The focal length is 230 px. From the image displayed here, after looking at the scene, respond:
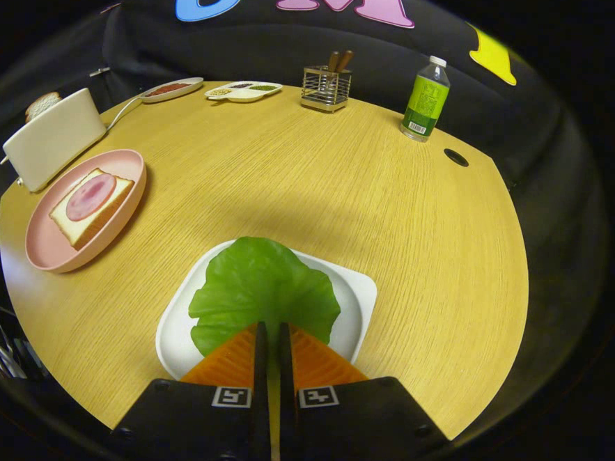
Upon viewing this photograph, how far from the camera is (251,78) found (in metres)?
0.542

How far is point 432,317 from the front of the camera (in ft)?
0.554

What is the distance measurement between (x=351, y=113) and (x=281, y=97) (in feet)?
0.532

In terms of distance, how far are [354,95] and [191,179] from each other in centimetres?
52.3

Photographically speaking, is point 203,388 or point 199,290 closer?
point 203,388

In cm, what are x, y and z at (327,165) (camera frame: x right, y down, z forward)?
(2.7, -9.4, 27.9)

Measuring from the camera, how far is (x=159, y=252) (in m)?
0.177

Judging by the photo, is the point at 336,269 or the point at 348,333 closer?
the point at 348,333

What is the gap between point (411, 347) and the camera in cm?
15.1

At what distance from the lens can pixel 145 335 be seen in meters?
0.128

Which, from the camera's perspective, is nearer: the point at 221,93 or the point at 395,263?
the point at 395,263

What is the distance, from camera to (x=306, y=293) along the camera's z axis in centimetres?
15.8

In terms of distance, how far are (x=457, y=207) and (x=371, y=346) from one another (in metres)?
0.240

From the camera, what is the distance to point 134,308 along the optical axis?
5.50 inches

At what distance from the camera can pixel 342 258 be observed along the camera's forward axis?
0.198 m

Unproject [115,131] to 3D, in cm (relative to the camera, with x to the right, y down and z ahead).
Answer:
(-40.4, -26.0, 31.8)

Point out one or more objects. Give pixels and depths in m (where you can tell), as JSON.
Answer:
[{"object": "leafy greens", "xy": [260, 289], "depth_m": 0.156}, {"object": "green-labelled bottle", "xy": [425, 99], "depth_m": 0.291}, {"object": "small oval dish", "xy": [171, 90], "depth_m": 0.433}, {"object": "divided white dish", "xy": [244, 91], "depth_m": 0.416}, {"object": "white toaster", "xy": [53, 138]}, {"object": "pink plate", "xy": [40, 247]}]

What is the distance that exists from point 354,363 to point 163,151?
0.379m
